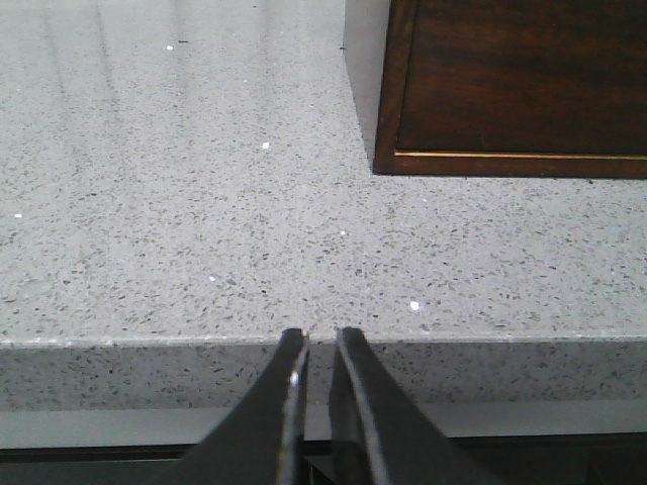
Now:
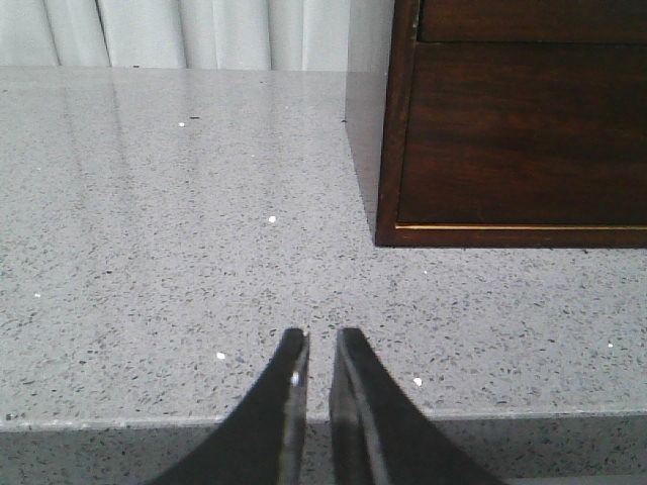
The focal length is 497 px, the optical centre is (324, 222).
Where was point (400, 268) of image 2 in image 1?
[399, 195]
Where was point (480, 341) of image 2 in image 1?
[479, 267]
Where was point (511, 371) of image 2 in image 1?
[510, 296]
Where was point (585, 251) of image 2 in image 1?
[590, 181]
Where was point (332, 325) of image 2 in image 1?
[326, 251]
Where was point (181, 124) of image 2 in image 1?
[169, 48]
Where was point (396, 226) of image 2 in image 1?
[396, 153]
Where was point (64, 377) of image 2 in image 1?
[47, 296]
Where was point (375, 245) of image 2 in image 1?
[373, 172]
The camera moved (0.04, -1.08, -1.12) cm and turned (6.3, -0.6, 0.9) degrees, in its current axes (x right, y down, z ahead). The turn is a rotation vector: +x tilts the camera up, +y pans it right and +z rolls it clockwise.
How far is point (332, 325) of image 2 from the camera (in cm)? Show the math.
In image 1: (326, 251)
Lens distortion: small
With the camera's turn undone = (326, 251) rotated by (-6.3, 0.6, -0.9) degrees = (332, 306)
Disparity in y = 306 - 325 = -19 px
Pixels from centre = 306 - 222 = 84 px
Depth = (focal length * move down - pixels from centre * move ahead) / disparity = (497 * (-1.08) - 84 * (-1.12)) / (-19) = (-536.76 - (-94.08)) / (-19) = -442.68 / (-19) = 23.3 cm
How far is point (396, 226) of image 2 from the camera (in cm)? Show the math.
In image 1: (396, 153)
Lens distortion: small
With the camera's turn undone = (396, 153) rotated by (-6.3, 0.6, -0.9) degrees = (400, 207)
Disparity in y = 207 - 226 = -19 px
Pixels from centre = 207 - 222 = -15 px
Depth = (focal length * move down - pixels from centre * move ahead) / disparity = (497 * (-1.08) - (-15) * (-1.12)) / (-19) = (-536.76 - 16.8) / (-19) = -553.56 / (-19) = 29.1 cm
